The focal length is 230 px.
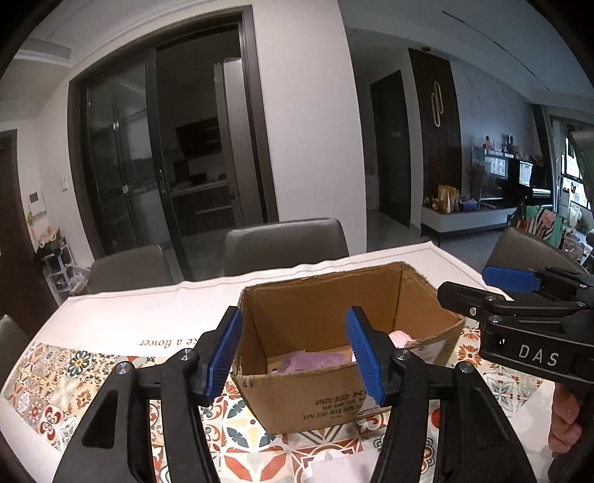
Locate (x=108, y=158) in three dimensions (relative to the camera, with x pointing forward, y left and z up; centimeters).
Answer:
(118.2, 139.3, 70.8)

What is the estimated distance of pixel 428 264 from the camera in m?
0.564

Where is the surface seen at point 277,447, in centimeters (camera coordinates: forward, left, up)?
(21.1, 2.1, -24.8)

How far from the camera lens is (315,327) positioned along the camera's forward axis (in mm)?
332

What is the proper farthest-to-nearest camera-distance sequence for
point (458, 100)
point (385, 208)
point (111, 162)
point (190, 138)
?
1. point (385, 208)
2. point (190, 138)
3. point (458, 100)
4. point (111, 162)

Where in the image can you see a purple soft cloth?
(316, 360)

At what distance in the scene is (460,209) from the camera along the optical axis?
2020 millimetres

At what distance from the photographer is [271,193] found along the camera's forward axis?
1369 mm

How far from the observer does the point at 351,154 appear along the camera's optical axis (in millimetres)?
1315

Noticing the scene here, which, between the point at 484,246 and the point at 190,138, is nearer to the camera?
the point at 484,246

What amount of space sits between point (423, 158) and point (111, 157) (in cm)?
296.6

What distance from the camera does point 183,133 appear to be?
8.598 feet

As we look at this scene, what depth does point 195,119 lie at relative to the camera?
8.366 ft

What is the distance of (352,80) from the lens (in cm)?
110.8

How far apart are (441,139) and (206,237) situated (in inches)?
131.08

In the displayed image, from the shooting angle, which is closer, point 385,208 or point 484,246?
point 484,246

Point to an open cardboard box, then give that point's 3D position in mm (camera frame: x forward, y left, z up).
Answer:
(297,312), at (316, -5, -85)

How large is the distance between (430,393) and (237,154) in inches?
62.42

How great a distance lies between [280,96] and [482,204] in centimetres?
270.6
